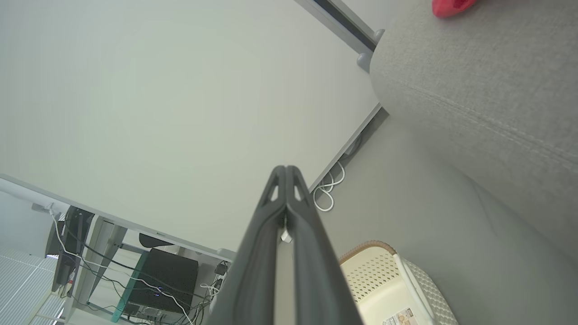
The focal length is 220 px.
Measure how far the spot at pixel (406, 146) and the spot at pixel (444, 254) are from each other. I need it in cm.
32.4
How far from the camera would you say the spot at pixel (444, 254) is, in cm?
46.0
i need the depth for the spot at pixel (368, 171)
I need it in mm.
766
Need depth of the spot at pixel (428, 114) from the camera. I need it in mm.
262
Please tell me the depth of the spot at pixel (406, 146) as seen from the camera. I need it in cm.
67.2
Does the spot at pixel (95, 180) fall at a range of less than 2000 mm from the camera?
yes
